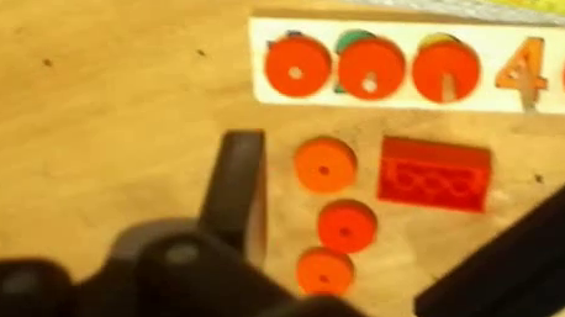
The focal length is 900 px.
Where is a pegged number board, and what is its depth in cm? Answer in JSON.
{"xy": [422, 65], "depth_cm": 48.5}
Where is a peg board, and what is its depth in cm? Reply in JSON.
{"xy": [494, 41], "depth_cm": 48.5}
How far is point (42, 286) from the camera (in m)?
0.106
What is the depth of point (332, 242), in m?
0.569
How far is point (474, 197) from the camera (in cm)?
53.1
